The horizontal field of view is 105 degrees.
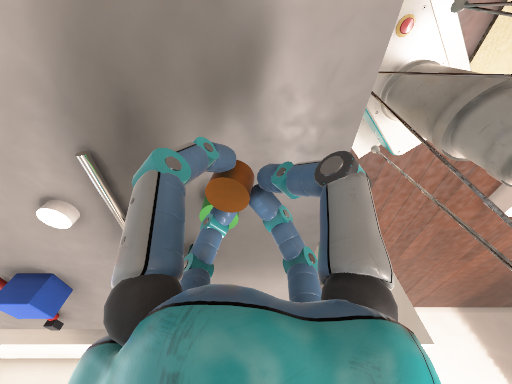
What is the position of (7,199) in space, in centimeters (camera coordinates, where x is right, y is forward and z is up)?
(-28.1, 22.4, -0.8)

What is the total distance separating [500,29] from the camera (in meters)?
0.707

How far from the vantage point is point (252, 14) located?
126 mm

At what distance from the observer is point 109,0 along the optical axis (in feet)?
0.398

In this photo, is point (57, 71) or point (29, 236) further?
point (29, 236)

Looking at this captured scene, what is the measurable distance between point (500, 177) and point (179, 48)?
0.550 meters

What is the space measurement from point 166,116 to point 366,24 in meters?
0.159

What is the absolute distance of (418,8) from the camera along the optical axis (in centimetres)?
50.9

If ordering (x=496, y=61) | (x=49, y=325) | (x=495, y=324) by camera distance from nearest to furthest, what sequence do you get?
(x=49, y=325)
(x=496, y=61)
(x=495, y=324)

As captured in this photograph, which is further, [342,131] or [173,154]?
[342,131]

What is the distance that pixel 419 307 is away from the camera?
7.637ft

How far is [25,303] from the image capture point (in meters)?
0.290

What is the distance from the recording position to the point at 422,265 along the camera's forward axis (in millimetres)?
1743

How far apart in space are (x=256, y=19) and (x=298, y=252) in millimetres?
147

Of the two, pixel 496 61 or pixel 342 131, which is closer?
pixel 342 131

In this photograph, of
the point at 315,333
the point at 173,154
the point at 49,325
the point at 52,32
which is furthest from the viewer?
the point at 49,325

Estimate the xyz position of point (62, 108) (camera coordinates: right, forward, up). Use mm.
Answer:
(-158, 162, 68)

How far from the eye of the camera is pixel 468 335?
2.120 metres

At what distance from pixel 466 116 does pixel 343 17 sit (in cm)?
45.4

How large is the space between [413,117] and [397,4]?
1.686 feet

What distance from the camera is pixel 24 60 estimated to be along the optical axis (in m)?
0.141

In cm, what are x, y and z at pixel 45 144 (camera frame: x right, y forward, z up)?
(-19.3, 18.2, 4.4)

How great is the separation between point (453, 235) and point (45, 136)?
214.5 centimetres
